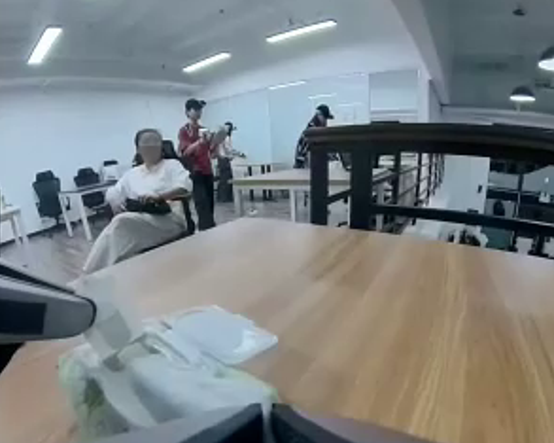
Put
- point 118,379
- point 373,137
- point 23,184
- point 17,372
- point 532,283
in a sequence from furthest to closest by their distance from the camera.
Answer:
point 23,184 → point 373,137 → point 532,283 → point 17,372 → point 118,379

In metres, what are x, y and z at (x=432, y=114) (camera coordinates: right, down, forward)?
(2.751, -1.971, 4.753)

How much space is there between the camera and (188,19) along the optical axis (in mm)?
4583

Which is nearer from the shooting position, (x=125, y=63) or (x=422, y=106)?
(x=422, y=106)

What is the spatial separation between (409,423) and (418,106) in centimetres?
531.1

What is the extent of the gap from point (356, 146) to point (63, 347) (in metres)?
0.827

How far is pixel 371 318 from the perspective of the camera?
1.049ft

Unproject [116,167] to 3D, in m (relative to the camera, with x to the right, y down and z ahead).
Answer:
(-3.216, -1.163, 5.346)

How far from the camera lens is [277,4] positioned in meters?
4.381

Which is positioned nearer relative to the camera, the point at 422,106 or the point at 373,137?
the point at 373,137

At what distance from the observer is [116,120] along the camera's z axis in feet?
18.072

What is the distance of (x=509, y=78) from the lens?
4.441 metres

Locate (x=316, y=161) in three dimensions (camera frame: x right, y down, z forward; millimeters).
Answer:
(130, -196, 938)

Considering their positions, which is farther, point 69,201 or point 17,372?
point 69,201

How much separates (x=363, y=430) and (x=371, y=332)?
9.45 inches

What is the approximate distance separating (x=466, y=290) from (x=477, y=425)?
245 mm

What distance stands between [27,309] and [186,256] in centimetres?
45.6

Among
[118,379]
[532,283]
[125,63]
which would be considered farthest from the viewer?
[125,63]

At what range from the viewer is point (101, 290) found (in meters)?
0.169

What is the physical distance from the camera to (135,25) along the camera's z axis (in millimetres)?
4391

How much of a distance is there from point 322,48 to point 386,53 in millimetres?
1129

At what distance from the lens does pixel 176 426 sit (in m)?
0.075

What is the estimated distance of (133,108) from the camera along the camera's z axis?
572.0cm
